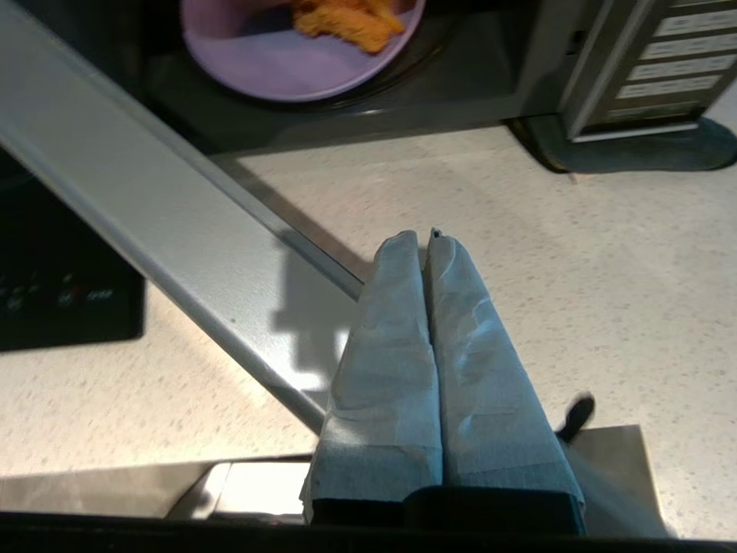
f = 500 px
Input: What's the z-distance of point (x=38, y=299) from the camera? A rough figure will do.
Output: 420 mm
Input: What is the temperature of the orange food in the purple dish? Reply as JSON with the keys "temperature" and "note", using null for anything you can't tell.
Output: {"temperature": null, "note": "The food's temperature can't be told from a photo."}
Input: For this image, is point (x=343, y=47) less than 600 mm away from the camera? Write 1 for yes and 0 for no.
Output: 1
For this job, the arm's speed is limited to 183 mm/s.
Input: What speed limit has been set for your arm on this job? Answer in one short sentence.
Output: My arm's speed limit for this job is 183 mm/s.
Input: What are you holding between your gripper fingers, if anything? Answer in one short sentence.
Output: I'm not holding anything between my fingers.
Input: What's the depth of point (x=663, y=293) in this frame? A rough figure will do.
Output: 391 mm
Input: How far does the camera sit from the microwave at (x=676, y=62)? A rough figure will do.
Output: 334 mm
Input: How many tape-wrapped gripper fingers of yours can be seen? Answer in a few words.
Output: Two fingers.
